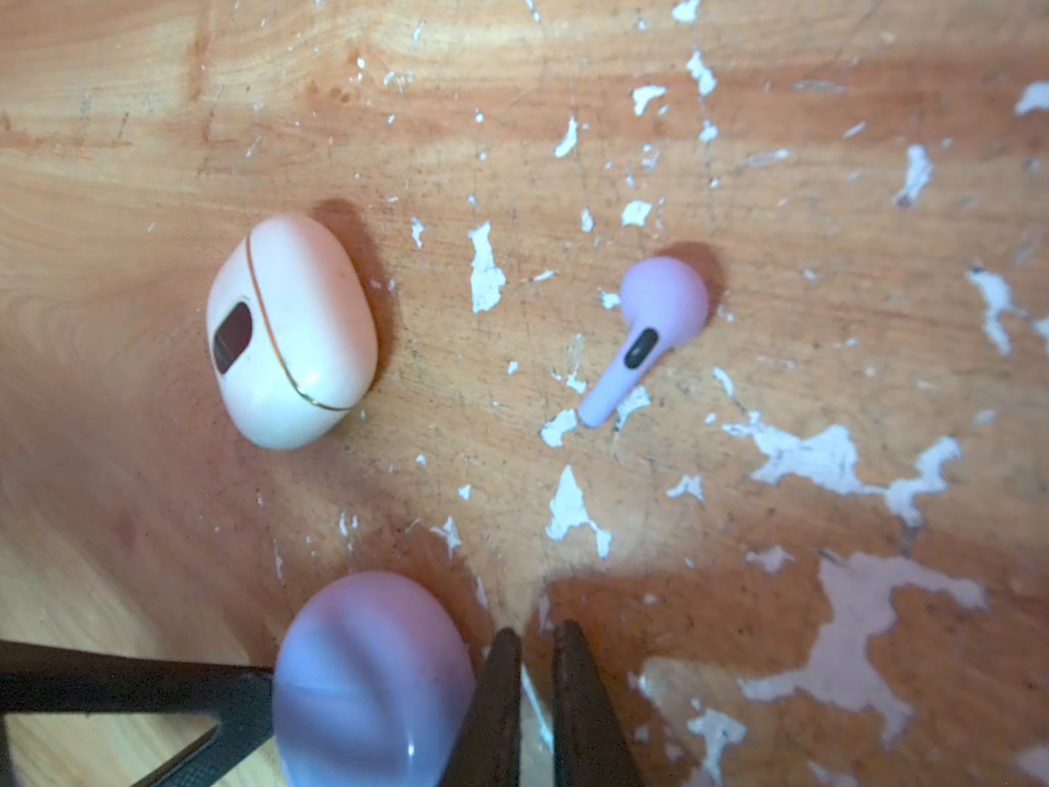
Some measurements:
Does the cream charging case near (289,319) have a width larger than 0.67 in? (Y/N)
Y
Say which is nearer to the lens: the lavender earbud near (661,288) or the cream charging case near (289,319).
the lavender earbud
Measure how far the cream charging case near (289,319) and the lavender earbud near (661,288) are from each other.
8.4 cm
